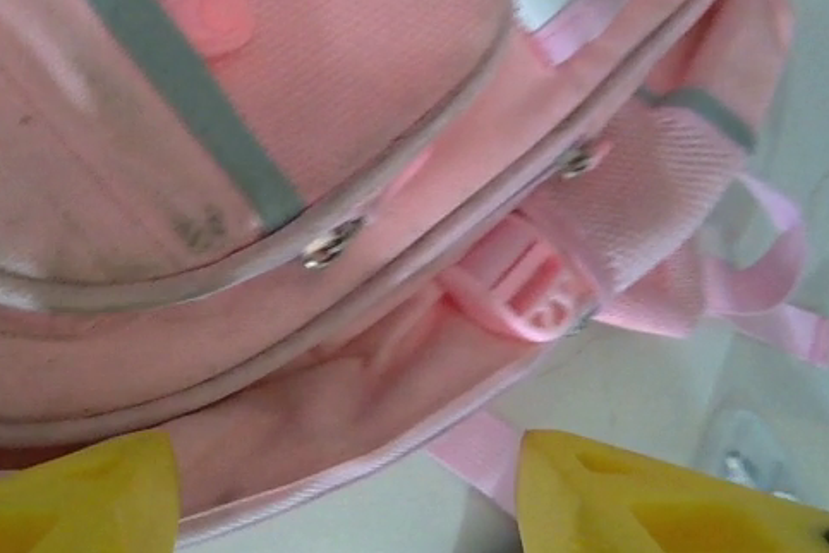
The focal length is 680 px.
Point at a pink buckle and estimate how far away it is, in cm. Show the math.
Location: (512, 284)
Edges: (476, 246), (563, 334)
Apparent size = sqrt((563 - 476)**2 + (334 - 246)**2) = 124 px
Physical size ~ 3.4 cm
Distance = focal length * physical size / apparent size = 680 * 3.4 / 124 = 18.6 cm
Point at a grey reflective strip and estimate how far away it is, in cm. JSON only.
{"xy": [126, 9], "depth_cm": 11.1}
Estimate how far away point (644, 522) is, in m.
0.070
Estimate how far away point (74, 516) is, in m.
0.069
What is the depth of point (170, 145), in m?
0.112
